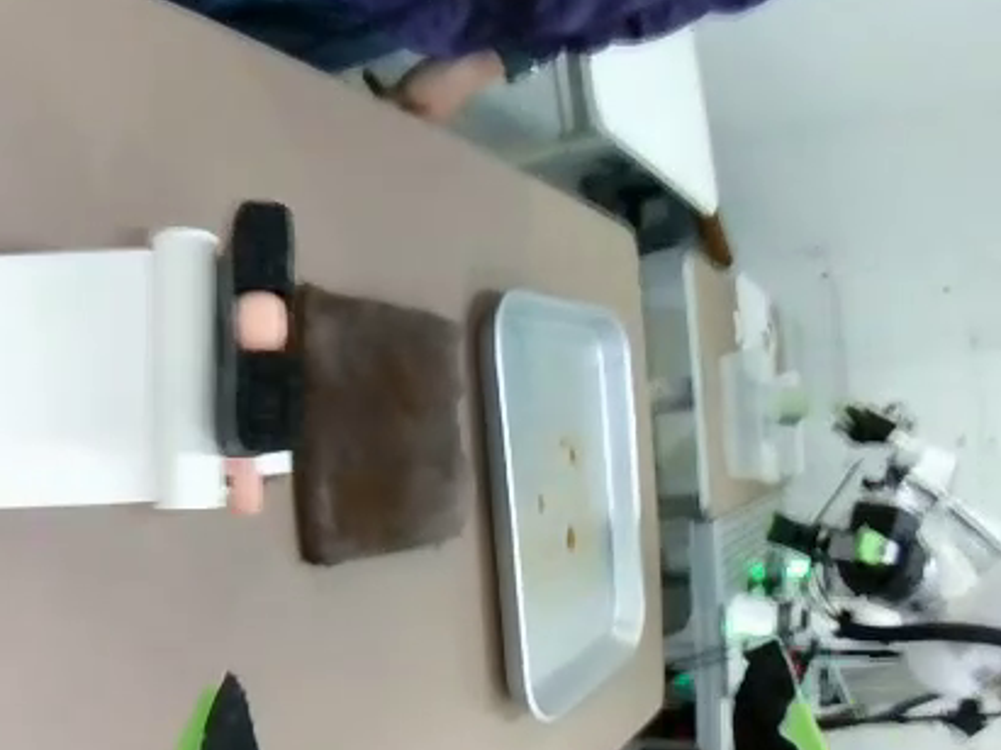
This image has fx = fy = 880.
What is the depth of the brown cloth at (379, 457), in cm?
56.3
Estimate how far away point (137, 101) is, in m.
0.42
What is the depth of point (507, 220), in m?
0.77
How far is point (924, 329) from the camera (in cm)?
322.3
